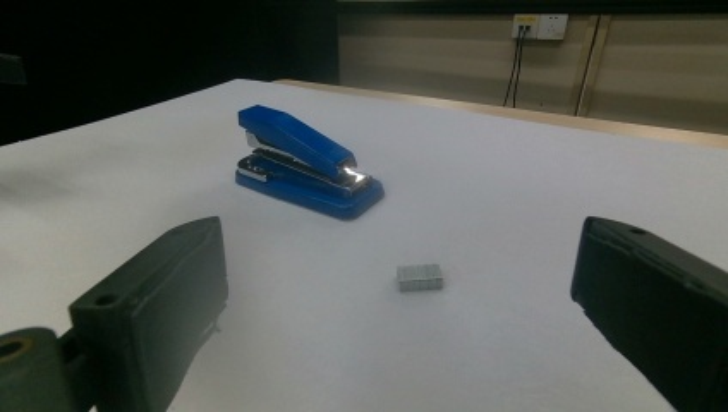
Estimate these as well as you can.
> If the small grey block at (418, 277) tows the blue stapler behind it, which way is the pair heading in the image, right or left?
right
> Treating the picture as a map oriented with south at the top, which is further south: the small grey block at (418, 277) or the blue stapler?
the blue stapler
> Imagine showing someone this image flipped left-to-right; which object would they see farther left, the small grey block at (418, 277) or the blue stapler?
the small grey block
